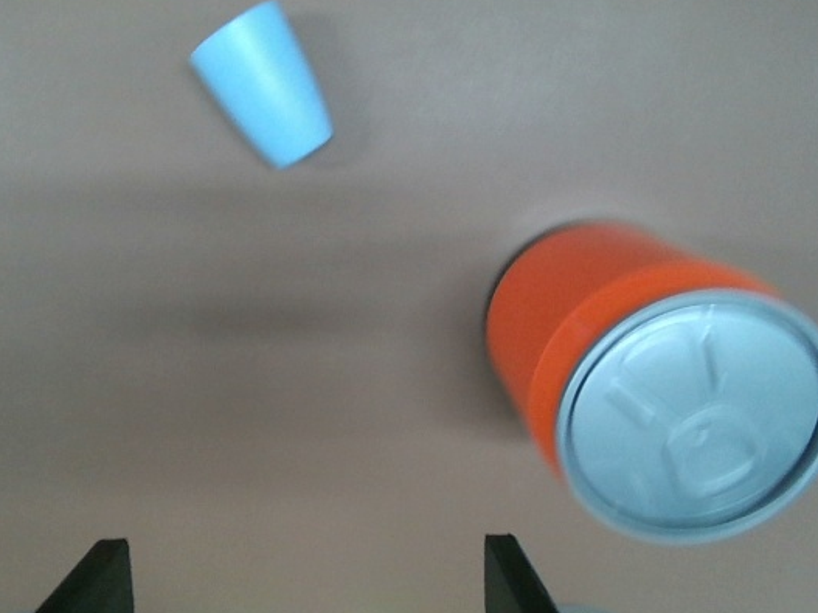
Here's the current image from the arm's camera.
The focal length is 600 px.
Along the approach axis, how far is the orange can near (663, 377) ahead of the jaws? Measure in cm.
Counting only the direction the gripper points, the orange can near (663, 377) is ahead of the jaw tips by 18.3 centimetres.
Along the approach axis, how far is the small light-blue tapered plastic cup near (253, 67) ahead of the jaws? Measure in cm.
Counting only the direction the gripper points, the small light-blue tapered plastic cup near (253, 67) is ahead of the jaw tips by 29.3 centimetres.
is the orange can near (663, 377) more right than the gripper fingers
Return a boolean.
True
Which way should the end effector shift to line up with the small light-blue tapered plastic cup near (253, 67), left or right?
In the photo, the small light-blue tapered plastic cup near (253, 67) is found to the left of the gripper.
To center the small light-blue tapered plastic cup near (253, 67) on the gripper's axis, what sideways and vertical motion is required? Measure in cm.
Aligning the claw with the small light-blue tapered plastic cup near (253, 67) in the end effector's frame takes 5.4 centimetres left and 21.4 centimetres up.
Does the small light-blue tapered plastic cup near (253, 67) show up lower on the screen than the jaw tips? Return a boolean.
False.
